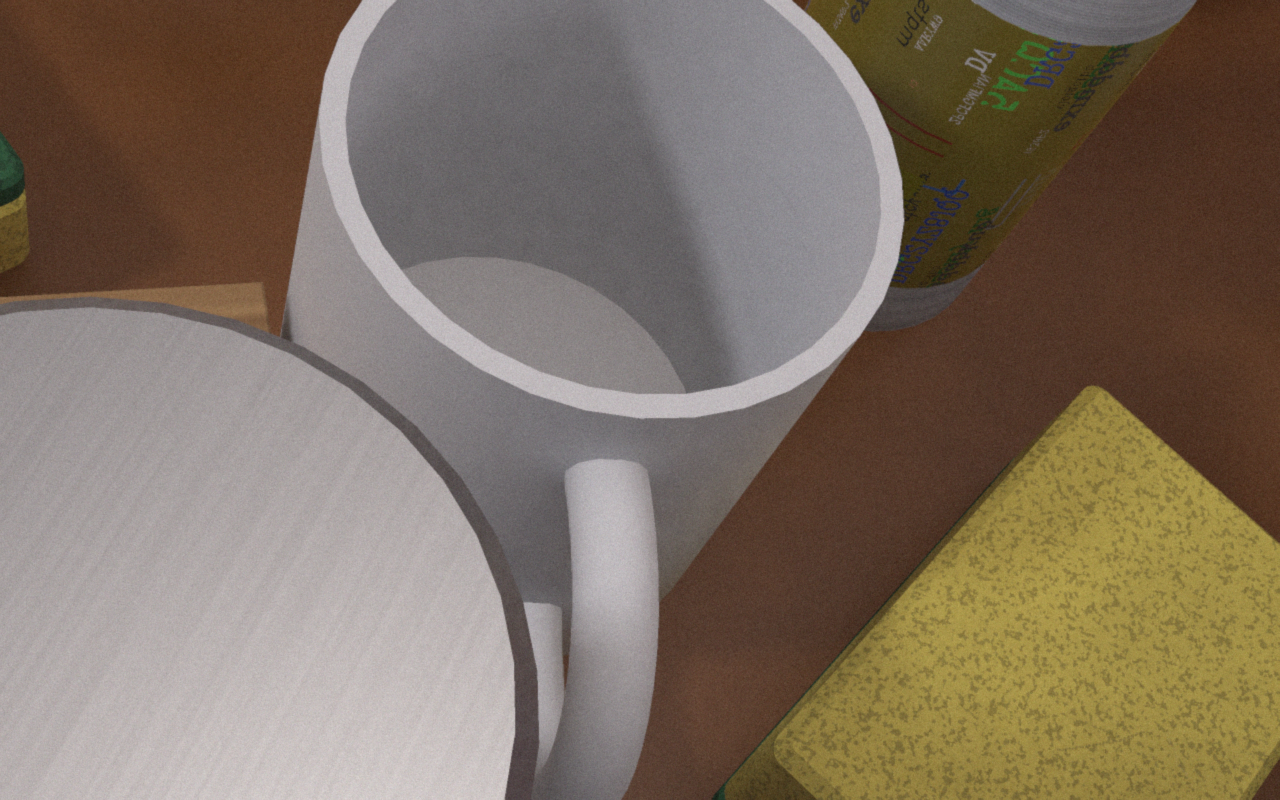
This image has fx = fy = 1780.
camera-to-pixel 433,248 distance (inches): 11.4
the mug @ 595,268 / pixel 433,248 distance (inches): 1.0
real distance pixel 196,473 to pixel 788,207 (inches): 5.7
